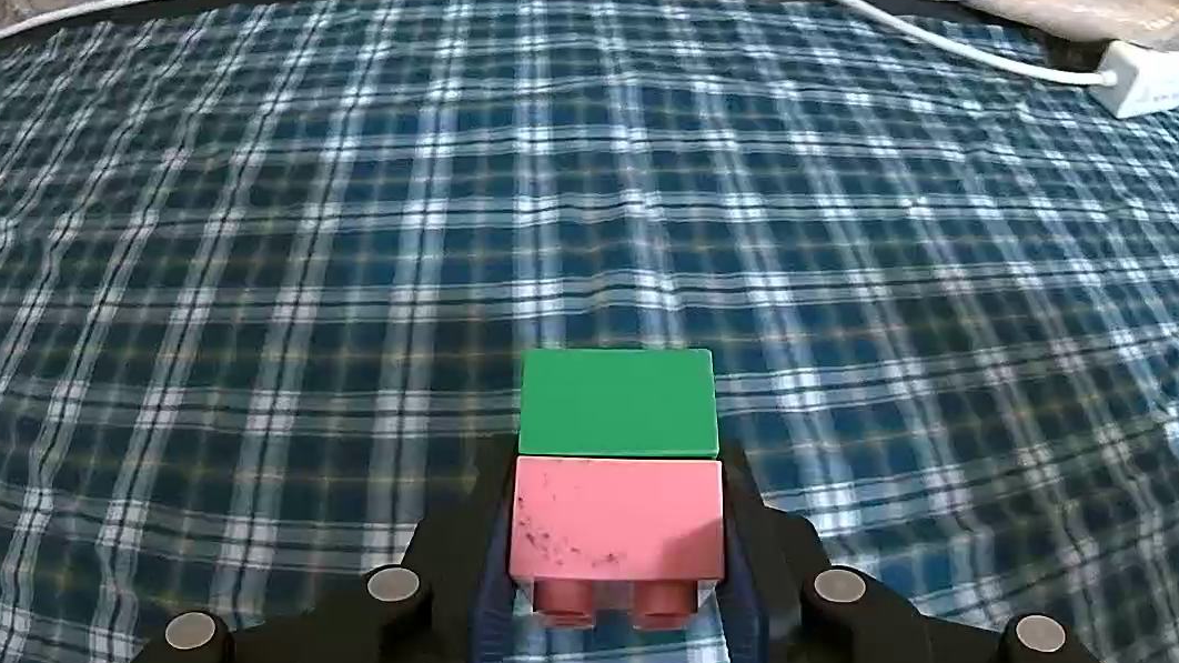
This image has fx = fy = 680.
Should a person facing the camera turn right to look at the plaid cloth at <167, 358>? -> yes
With x increasing rightward, is the step dx from the plaid cloth at <167, 358> to the image centre positive? -> yes
